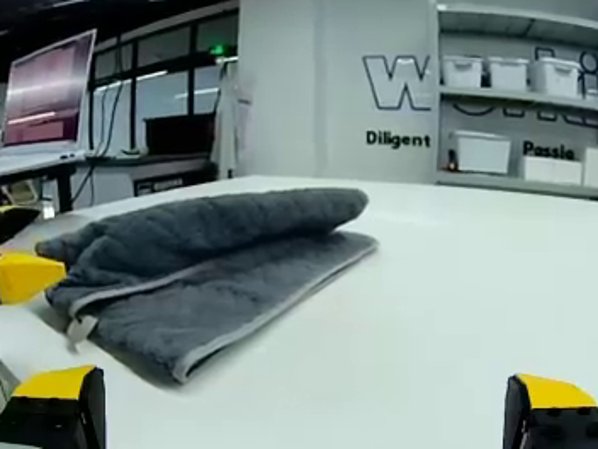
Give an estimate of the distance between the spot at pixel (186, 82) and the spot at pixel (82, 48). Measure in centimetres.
Roughly 367.7 cm in a straight line.
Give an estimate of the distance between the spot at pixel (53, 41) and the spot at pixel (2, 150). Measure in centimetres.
Roughly 29.5 cm in a straight line.
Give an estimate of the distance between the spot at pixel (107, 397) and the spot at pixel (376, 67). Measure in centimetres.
Roughly 300.6 cm in a straight line.
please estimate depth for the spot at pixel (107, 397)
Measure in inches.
Looks like 6.7 in.
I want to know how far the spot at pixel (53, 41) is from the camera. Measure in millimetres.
Close to 588 mm.
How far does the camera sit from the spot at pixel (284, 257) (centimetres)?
38.7 cm, roughly.
